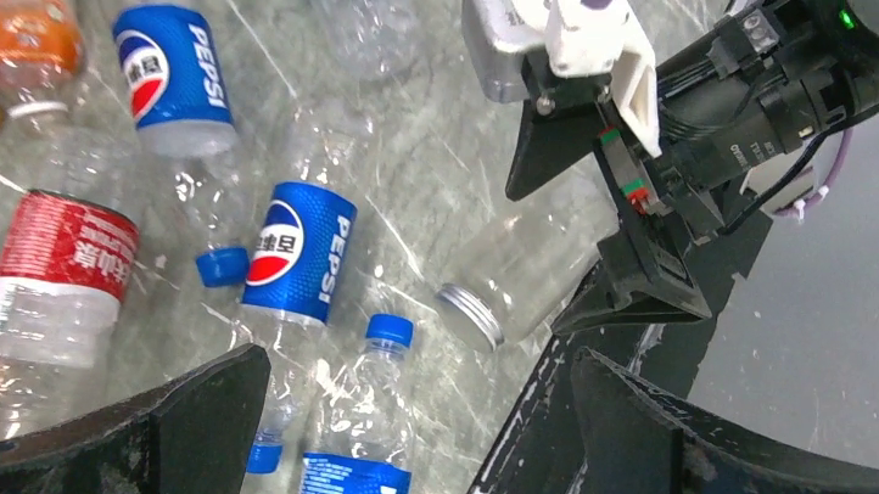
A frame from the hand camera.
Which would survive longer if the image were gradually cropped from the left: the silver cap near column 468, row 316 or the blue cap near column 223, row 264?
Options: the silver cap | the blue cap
the silver cap
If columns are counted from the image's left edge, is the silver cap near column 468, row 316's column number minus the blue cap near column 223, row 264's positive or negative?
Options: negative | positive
positive
